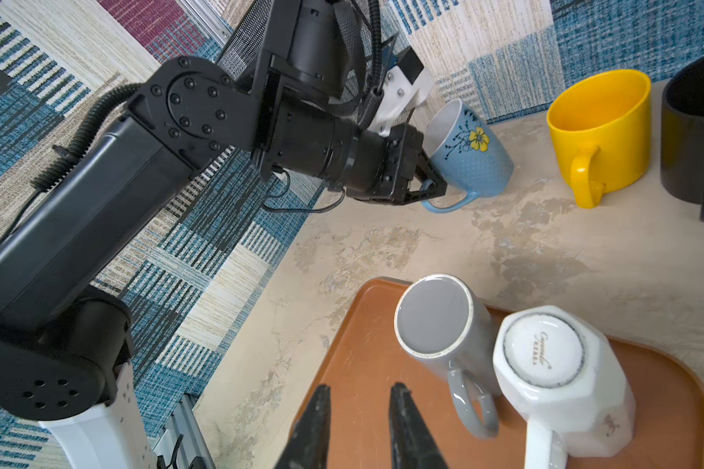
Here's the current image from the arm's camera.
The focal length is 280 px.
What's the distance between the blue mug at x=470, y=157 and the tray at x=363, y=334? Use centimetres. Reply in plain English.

Roughly 27.9 cm.

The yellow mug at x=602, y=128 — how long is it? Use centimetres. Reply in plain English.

Estimated 11.8 cm.

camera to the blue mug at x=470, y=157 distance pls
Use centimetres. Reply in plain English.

Approximately 30.7 cm.

